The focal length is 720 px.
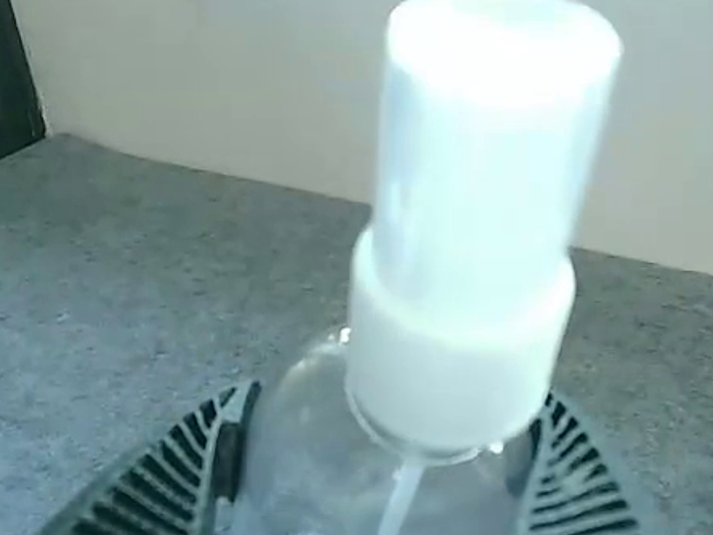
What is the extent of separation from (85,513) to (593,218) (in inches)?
17.07

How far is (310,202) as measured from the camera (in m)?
0.574

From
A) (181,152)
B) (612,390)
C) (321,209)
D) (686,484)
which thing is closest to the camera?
(686,484)

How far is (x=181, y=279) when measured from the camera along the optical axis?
485 mm

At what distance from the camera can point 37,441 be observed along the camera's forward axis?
356 millimetres

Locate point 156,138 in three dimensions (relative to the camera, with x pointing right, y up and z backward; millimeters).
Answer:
(-188, 121, -672)

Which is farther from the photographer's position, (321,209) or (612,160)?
(321,209)

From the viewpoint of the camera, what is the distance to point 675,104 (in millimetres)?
414

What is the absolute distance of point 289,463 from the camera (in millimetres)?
99

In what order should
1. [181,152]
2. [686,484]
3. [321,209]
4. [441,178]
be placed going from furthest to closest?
1. [181,152]
2. [321,209]
3. [686,484]
4. [441,178]

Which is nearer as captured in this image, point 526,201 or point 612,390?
point 526,201

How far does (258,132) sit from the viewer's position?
59.7 cm

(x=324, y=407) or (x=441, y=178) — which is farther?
(x=324, y=407)

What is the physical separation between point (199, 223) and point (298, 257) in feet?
0.335

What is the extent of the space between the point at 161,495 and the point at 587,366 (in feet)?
1.060

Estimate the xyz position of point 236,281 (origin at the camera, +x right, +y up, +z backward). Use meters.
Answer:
(-0.080, -0.009, -0.478)

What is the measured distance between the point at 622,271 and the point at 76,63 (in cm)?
52.9

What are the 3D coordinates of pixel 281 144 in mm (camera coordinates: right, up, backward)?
(-62, 101, -590)

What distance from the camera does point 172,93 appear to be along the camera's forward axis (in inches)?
24.86

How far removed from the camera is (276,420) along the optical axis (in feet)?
0.340

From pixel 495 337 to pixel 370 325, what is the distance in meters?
0.015

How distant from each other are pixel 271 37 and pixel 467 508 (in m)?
0.502

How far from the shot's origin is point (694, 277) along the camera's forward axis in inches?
17.44
